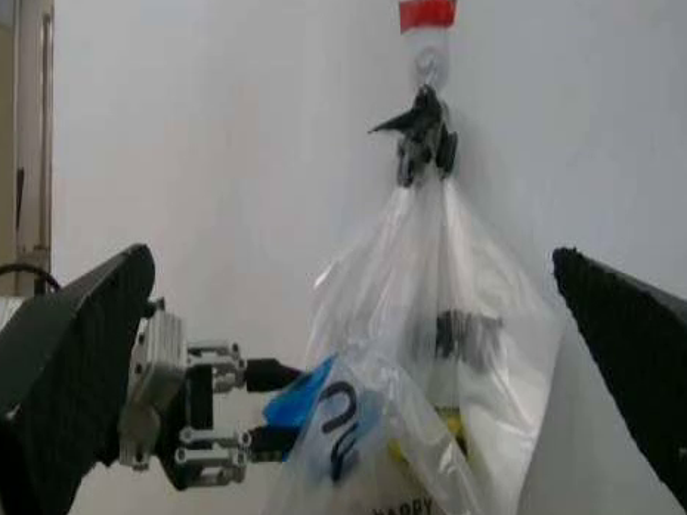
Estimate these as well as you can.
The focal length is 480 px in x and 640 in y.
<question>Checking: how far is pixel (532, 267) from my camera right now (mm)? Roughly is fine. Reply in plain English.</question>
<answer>It's about 432 millimetres away.</answer>
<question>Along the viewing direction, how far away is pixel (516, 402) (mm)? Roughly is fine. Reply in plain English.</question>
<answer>Estimated at 343 millimetres.</answer>
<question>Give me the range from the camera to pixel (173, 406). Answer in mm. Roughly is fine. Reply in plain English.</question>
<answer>Its depth is about 357 millimetres.</answer>
